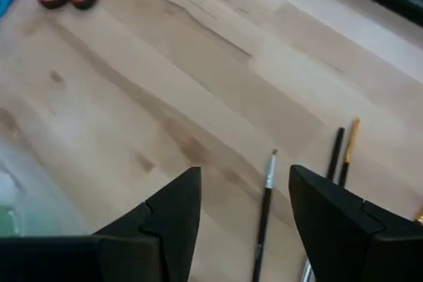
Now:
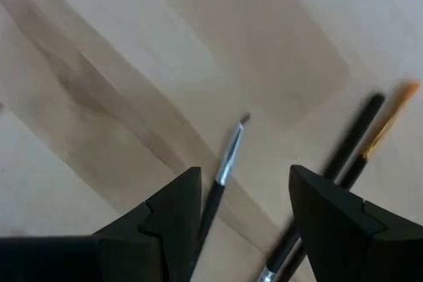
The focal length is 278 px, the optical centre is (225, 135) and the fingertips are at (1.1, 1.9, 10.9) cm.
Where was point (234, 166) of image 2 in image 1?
[274, 178]
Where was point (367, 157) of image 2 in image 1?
[348, 161]
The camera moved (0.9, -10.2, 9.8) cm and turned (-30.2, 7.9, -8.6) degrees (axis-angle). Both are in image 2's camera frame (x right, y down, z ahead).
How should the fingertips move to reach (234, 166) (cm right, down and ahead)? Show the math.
Match in image 1: (274, 178)
Lens distortion: small
Corrected for the turn = (274, 178) rotated by (30.2, -7.9, 8.6) degrees = (240, 31)
Disparity in y = 31 - 166 = -135 px
Pixels from centre = 31 - 135 = -104 px
Depth = (focal length * move down - pixels from centre * move ahead) / disparity = (278 * (-10.2) - (-104) * 9.8) / (-135) = (-2835.6 - (-1019.2)) / (-135) = -1816.4 / (-135) = 13.5 cm
Right of the camera = (x - centre x) * depth / focal length = (234 - 225) * 13.5 / 278 = 0.4 cm
Down from the camera = (y - centre y) * depth / focal length = (166 - 135) * 13.5 / 278 = 1.5 cm
From the fingertips = (right, down, depth) - fingertips = (0.4, 1.5, 13.5) - (1.1, 1.9, 10.9) = (-0.7, -0.4, 2.6) cm
If I closed now, would that point be between the fingertips? no
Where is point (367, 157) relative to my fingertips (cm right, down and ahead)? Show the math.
Match in image 1: (348, 161)
Lens distortion: small
Corrected for the turn = (348, 161) rotated by (30.2, -7.9, 8.6) degrees = (317, 26)
Disparity in y = 26 - 157 = -131 px
Pixels from centre = 26 - 135 = -109 px
Depth = (focal length * move down - pixels from centre * move ahead) / disparity = (278 * (-10.2) - (-109) * 9.8) / (-131) = (-2835.6 - (-1068.2)) / (-131) = -1767.4 / (-131) = 13.5 cm
Right of the camera = (x - centre x) * depth / focal length = (367 - 225) * 13.5 / 278 = 6.9 cm
Down from the camera = (y - centre y) * depth / focal length = (157 - 135) * 13.5 / 278 = 1.1 cm
From the fingertips = (right, down, depth) - fingertips = (6.9, 1.1, 13.5) - (1.1, 1.9, 10.9) = (5.8, -0.8, 2.6) cm
If I closed now, would that point be between the fingertips? no
